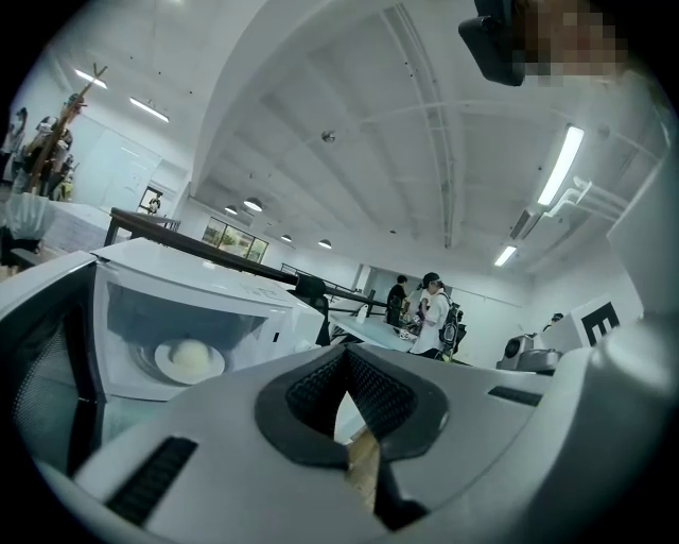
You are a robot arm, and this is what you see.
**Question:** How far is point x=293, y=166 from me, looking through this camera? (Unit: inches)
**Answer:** About 138.6 in.

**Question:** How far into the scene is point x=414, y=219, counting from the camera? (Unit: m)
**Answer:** Roughly 4.387 m from the viewpoint.

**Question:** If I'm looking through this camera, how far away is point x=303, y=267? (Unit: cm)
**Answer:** 644.5 cm.

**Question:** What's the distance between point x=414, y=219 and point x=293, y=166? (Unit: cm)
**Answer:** About 362.2 cm apart.

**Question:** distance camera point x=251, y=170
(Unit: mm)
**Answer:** About 3792 mm.

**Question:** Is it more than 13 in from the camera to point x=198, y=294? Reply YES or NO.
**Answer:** NO

